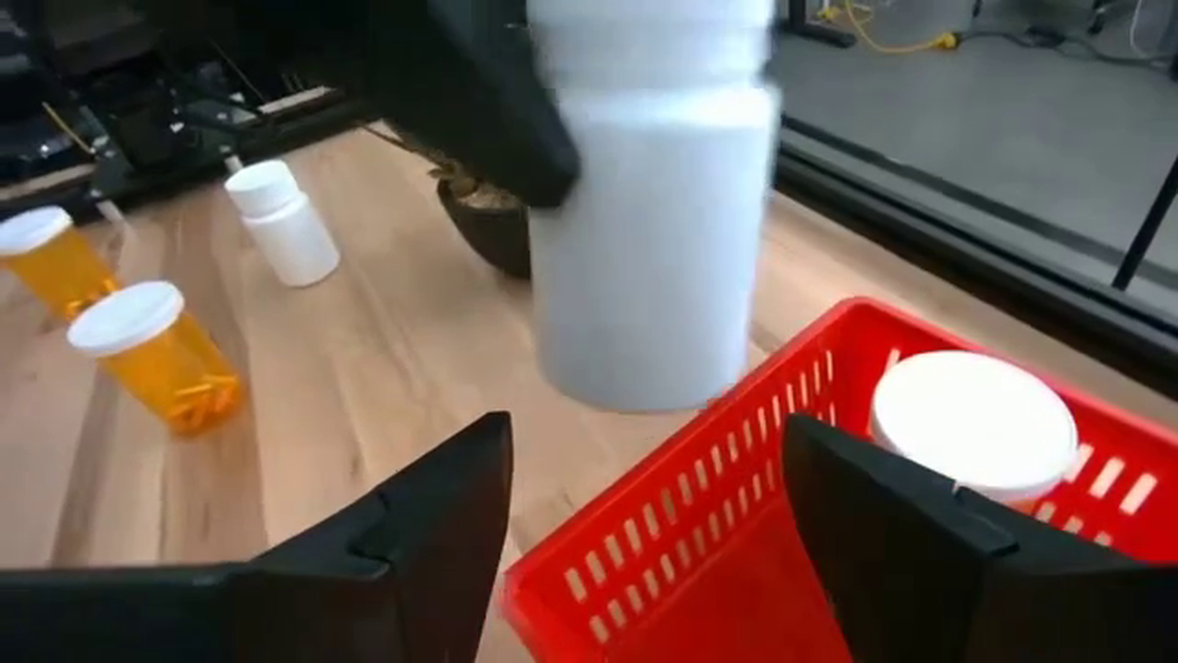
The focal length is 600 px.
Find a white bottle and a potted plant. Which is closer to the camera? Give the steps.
White bottle: at (652, 63), depth ~ 7.6 cm
Potted plant: at (485, 210), depth ~ 29.6 cm
Comparison: 7.6 < 29.6
Closer: white bottle
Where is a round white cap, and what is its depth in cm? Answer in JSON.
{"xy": [129, 319], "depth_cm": 26.1}
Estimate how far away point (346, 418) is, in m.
0.284
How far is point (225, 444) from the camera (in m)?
0.285
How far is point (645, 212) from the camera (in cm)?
8.3
